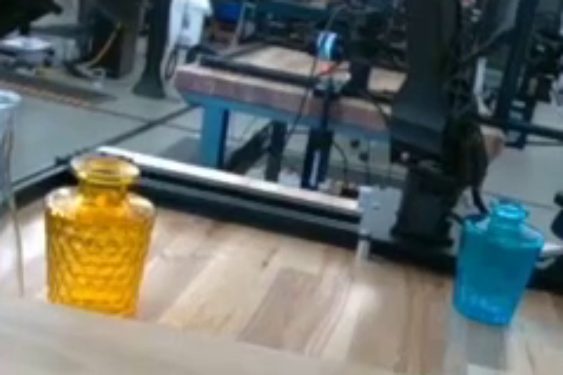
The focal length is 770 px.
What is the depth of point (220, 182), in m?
0.842
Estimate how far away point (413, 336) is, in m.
0.600
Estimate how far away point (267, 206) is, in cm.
80.9
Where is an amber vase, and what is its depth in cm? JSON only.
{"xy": [102, 218], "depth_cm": 50.6}
